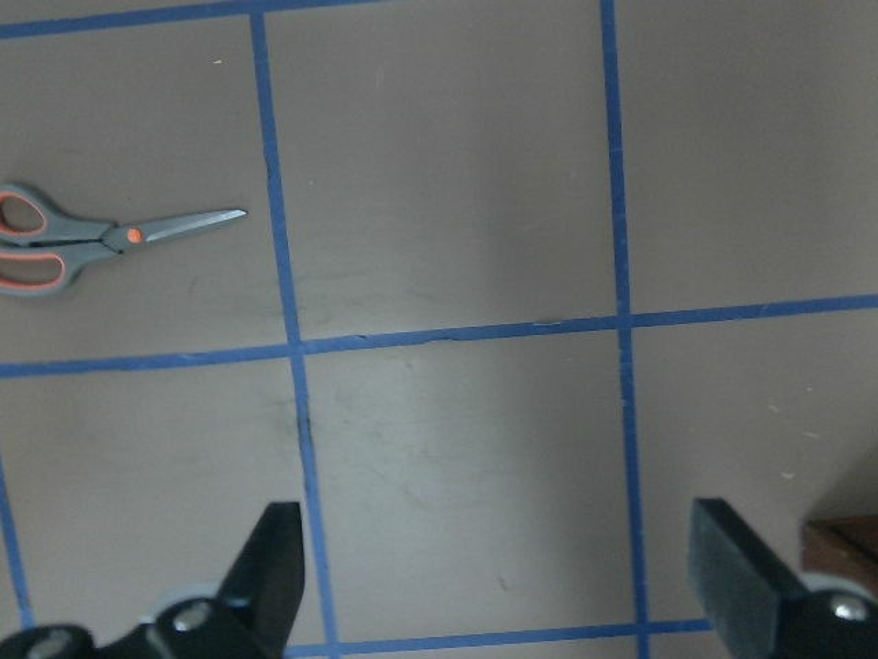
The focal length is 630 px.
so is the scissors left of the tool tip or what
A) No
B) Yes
B
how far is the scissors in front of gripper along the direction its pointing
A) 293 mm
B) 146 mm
A
